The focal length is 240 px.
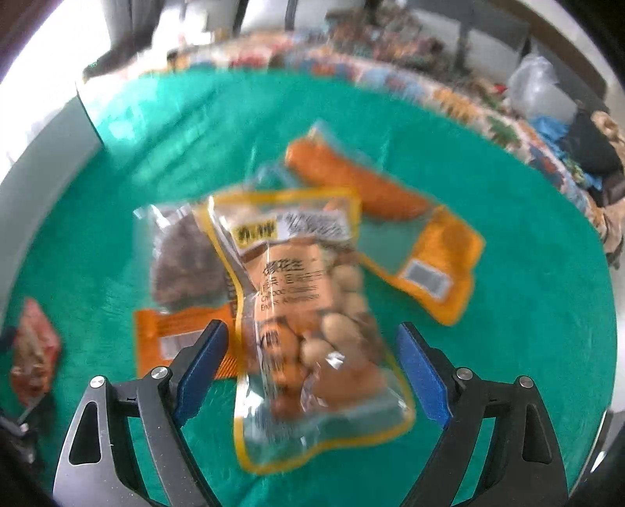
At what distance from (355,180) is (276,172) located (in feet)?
0.201

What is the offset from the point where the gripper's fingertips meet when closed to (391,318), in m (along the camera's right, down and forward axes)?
(0.046, -0.002, 0.001)

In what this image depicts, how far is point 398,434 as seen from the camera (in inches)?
3.92

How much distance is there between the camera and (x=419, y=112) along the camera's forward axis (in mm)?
241

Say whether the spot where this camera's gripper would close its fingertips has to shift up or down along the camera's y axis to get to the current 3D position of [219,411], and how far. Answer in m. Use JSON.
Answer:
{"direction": "down", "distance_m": 0.045}

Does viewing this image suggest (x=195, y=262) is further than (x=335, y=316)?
Yes

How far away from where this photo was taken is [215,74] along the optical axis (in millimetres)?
282

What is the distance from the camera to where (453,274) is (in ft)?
0.442

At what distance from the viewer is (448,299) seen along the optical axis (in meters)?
0.127

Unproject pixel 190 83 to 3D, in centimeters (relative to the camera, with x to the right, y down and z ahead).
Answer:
(-18.8, -27.9, 27.3)

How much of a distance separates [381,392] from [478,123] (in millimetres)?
648

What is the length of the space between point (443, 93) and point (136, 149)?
2.228ft

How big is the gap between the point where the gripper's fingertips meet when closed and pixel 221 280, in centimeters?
5.6

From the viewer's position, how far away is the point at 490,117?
435mm

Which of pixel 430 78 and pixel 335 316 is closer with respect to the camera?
pixel 335 316

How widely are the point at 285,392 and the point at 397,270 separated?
92 millimetres

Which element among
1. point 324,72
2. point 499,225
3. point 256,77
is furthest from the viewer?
point 324,72

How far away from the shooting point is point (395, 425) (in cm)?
9.9

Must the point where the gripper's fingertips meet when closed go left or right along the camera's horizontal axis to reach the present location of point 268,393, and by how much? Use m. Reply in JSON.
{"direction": "left", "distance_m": 0.019}

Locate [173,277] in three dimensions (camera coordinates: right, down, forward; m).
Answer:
(-0.083, 0.011, 0.131)

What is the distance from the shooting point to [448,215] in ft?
0.517

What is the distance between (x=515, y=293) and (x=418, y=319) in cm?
10.0

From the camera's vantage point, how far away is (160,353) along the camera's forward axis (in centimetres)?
11.4

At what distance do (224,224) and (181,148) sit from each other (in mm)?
140

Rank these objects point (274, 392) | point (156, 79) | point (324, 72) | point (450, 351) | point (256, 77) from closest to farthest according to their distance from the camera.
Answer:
point (274, 392) < point (450, 351) < point (256, 77) < point (156, 79) < point (324, 72)

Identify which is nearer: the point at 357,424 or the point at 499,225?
the point at 357,424

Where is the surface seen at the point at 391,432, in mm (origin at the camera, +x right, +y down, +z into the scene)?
(44, 93, 99)
